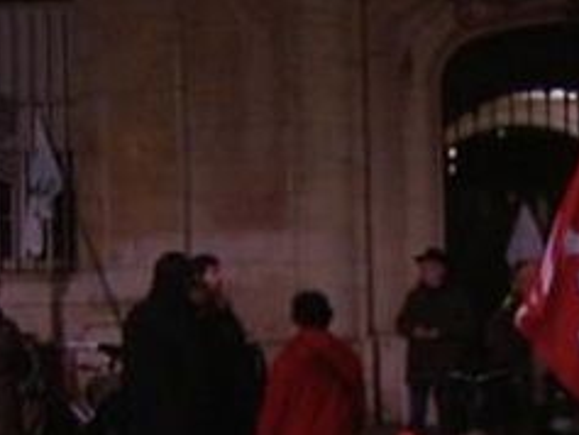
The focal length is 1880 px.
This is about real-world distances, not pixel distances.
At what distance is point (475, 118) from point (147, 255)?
3.55m

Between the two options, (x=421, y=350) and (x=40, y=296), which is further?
(x=40, y=296)

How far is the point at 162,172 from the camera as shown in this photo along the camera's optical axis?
15.4 metres

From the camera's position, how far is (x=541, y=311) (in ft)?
32.2

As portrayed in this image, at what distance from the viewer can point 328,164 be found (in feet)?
50.1

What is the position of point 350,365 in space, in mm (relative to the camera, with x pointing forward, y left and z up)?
(10254, -331, -806)

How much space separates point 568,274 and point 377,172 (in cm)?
597

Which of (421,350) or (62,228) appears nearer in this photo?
(421,350)

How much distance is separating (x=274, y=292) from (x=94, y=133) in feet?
6.59

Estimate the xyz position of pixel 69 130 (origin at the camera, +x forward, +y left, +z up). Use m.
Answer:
(15.86, 1.81, 0.71)

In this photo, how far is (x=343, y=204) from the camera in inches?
604

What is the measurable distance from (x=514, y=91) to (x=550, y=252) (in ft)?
23.8

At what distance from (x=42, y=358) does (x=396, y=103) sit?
3.57 metres

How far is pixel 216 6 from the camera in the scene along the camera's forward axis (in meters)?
15.3

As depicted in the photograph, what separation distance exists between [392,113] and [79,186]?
2.65 meters

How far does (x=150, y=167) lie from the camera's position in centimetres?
1545

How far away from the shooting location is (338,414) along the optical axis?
33.3 ft

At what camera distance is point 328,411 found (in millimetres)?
10131

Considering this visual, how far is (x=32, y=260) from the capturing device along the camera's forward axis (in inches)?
624

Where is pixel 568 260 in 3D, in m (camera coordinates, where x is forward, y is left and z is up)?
(9.87, -1.47, -0.22)
